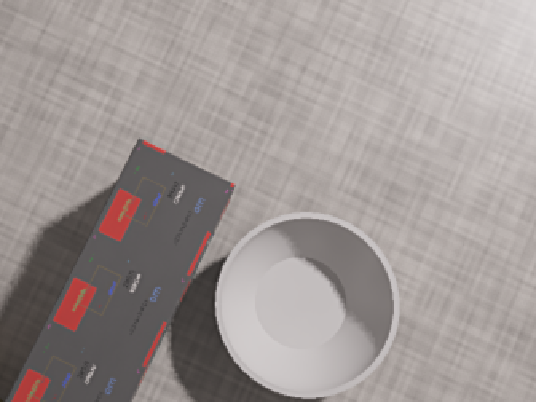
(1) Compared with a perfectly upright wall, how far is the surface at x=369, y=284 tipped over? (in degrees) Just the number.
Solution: 39
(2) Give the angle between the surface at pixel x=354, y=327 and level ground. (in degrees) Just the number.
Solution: 44
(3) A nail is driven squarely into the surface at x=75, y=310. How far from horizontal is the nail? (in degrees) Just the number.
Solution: 90
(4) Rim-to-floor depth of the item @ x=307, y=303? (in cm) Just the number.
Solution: 3.2
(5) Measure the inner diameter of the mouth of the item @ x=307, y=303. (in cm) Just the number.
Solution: 10.6
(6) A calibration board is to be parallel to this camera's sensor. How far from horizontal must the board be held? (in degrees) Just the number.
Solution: 9
